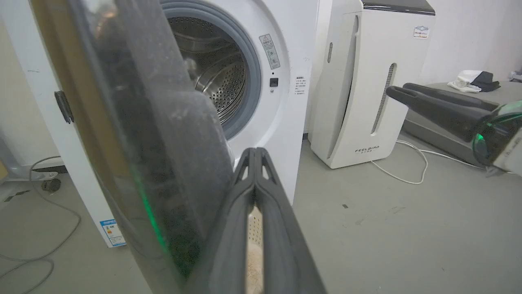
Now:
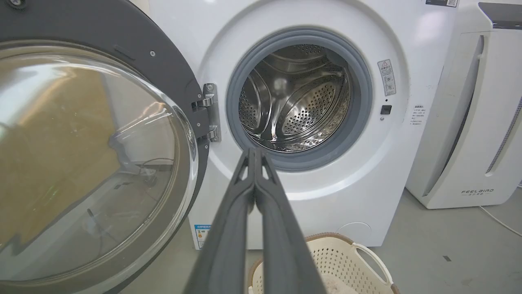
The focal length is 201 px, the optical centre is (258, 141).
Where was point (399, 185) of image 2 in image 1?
[295, 150]
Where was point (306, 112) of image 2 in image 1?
[220, 93]
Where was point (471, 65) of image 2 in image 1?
[350, 43]
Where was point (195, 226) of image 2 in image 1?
[101, 223]
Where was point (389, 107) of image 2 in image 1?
[276, 79]
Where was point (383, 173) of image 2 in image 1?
[281, 140]
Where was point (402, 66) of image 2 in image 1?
[281, 40]
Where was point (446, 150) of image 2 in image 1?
[340, 117]
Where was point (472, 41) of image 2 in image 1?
[350, 21]
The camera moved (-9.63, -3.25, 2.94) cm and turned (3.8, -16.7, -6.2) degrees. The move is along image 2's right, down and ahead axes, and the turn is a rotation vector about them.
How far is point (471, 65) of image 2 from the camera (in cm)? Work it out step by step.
Match in image 1: (350, 43)
Lens distortion: too large to triangulate
Estimated depth ≈ 58.8 cm
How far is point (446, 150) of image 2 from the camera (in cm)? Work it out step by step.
Match in image 1: (340, 117)
Lens distortion: too large to triangulate
Estimated depth ≈ 71.8 cm
